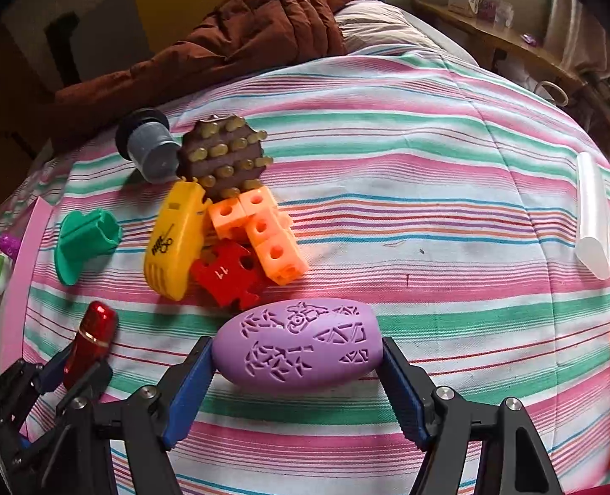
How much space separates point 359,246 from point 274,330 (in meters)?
0.074

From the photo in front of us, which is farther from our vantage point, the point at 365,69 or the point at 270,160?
the point at 365,69

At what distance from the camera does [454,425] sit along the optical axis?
5.3cm

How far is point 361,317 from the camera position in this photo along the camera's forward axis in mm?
107

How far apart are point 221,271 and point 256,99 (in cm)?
19.4

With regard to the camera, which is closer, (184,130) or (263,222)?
(263,222)

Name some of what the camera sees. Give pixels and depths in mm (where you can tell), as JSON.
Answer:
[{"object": "purple carved egg", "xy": [298, 346], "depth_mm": 96}, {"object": "white tube", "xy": [592, 216]}]

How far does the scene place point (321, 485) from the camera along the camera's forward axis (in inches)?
3.41

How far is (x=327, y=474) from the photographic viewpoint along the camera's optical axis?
90 millimetres

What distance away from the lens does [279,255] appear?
0.444 ft

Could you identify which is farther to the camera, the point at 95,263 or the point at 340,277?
the point at 95,263

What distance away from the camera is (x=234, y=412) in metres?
0.111

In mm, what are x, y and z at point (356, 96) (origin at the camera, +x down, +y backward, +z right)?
(-148, -219, 51)

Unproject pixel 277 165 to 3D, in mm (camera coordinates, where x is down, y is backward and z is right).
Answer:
(-62, -187, -21)

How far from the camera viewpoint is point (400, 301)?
0.428ft

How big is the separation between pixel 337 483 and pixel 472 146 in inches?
10.25

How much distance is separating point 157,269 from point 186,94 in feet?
0.884

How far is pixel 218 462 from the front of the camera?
0.096 meters
